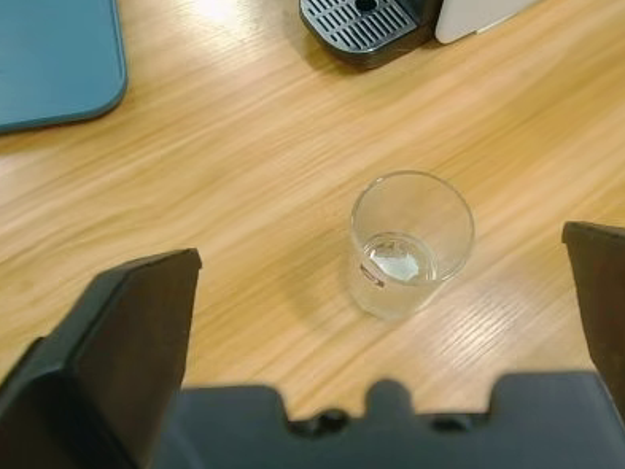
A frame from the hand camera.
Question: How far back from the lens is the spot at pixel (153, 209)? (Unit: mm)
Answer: 360 millimetres

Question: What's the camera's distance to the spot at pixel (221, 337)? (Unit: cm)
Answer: 32.1 centimetres

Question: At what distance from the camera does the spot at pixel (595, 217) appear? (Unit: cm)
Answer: 35.9 centimetres

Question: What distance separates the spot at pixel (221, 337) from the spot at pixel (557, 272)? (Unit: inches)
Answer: 9.9 inches

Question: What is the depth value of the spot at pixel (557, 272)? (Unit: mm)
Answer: 340 millimetres

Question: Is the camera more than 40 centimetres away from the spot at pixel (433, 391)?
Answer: nope

